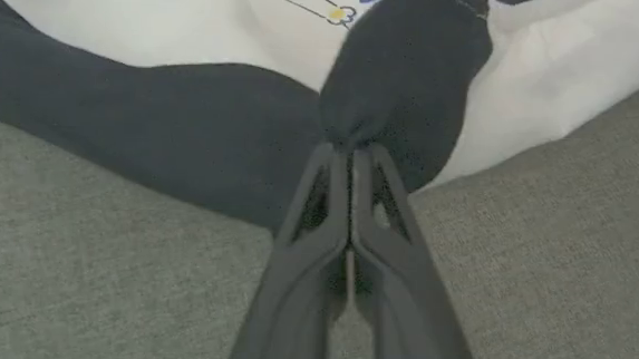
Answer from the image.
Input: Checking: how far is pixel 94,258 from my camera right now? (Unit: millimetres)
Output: 187mm.
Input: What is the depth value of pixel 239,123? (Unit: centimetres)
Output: 17.7cm.
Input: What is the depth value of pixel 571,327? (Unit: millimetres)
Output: 209mm.
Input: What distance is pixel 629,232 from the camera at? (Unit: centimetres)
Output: 23.2cm.
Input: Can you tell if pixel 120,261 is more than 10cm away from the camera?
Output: Yep.
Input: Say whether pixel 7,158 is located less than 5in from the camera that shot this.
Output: Nope.
